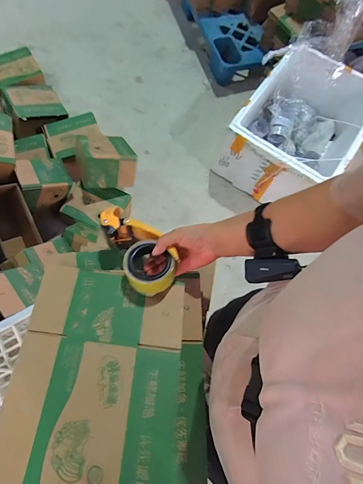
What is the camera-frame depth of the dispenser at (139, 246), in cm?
54.4
